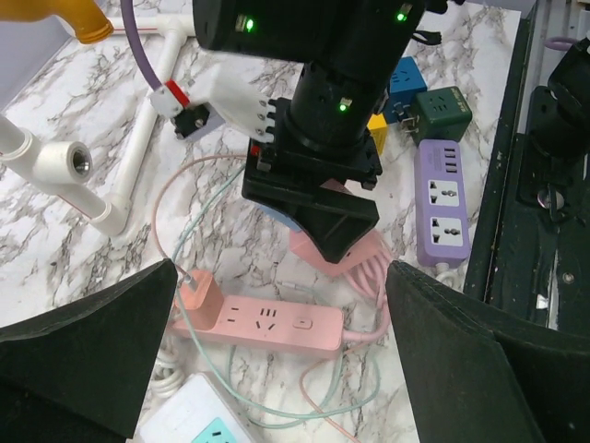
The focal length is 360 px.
is the camera less than 30 centimetres away from the point at x=505, y=70
Nope.
How far would I have to move to get from the point at x=561, y=92 to the point at x=306, y=410 in a straight line? Tell me briefly.
Somewhere around 43.1 centimetres.
Is the point at x=82, y=56 less than 30 centimetres from the camera?
Nope.
Compute the depth of the point at x=74, y=197 in camera coordinates. Tell me briefly.
35.9 centimetres or so.
Let me know the depth of the point at x=561, y=92. Tell me briefly.
Around 38.8 centimetres.
How far from the camera would you say the point at x=306, y=410 is? Answer in a sentence.
The depth is 35.6 centimetres.
The point at x=169, y=336 or the point at x=191, y=119: which one is farther away from the camera? Answer in a sentence.
I think the point at x=169, y=336.
